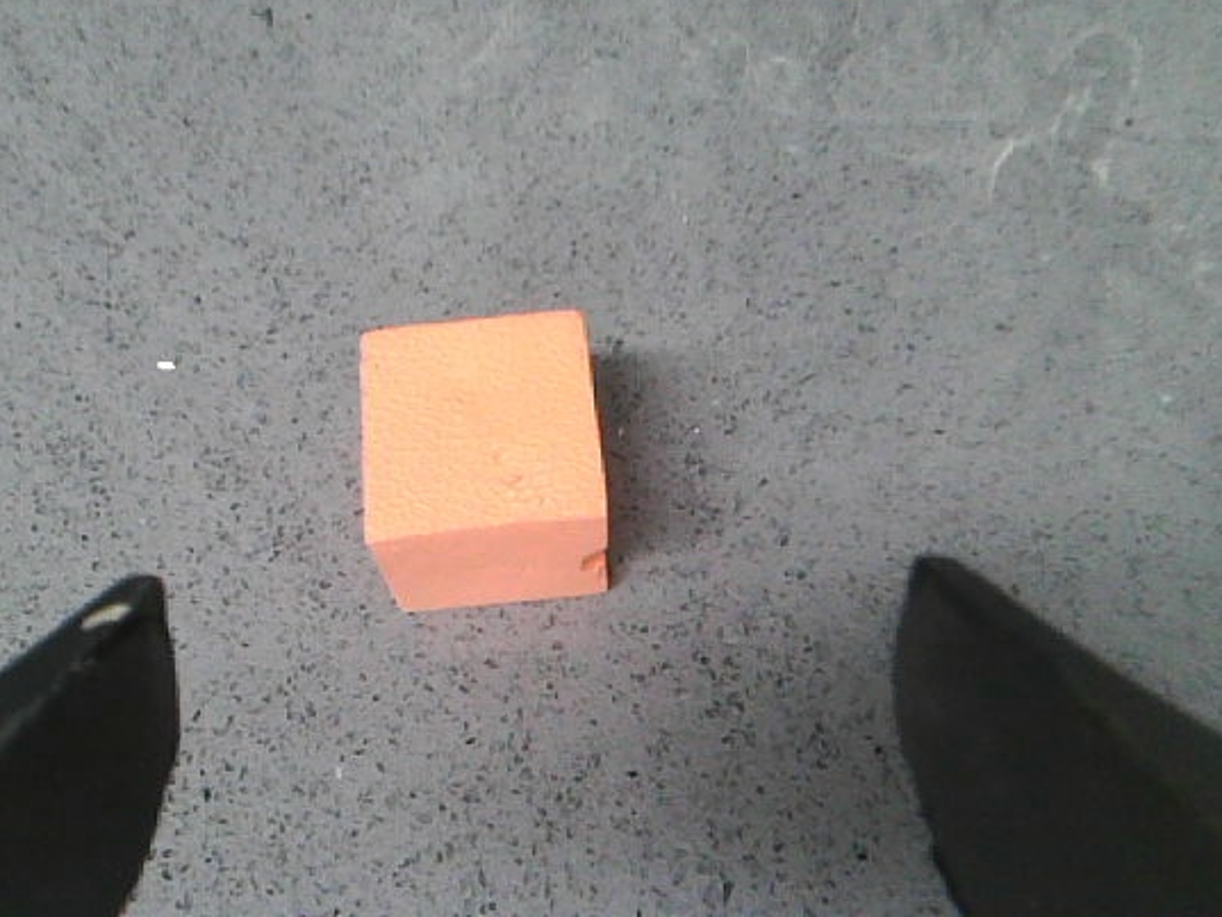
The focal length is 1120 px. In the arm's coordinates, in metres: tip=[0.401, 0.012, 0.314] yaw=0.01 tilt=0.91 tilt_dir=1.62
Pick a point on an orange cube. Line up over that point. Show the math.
Orange cube: pixel (481, 426)
Going straight down, the gripper lands at: (610, 886)
Gap right in the image ≈ -0.026 m
Gap up in the image ≈ 0.098 m
Image right, in the arm's axes = (cos(yaw), sin(yaw)) = (cos(0.01), sin(0.01)) = (1.000, 0.010)
Image up, in the arm's axes = (-sin(yaw), cos(yaw)) = (-0.010, 1.000)
Move = gap right × image right + gap up × image up = -0.026 × (1.000, 0.010) + 0.098 × (-0.010, 1.000) = (-0.027, 0.098) m
Goal = tip + move = (0.401, 0.012) + (-0.027, 0.098) = (0.374, 0.110) m
Distance to move = √((-0.027)² + 0.098²) = 0.102 m
Lined up before moving (within 0.02 m)? 0.102 ≥ 0.02, so no
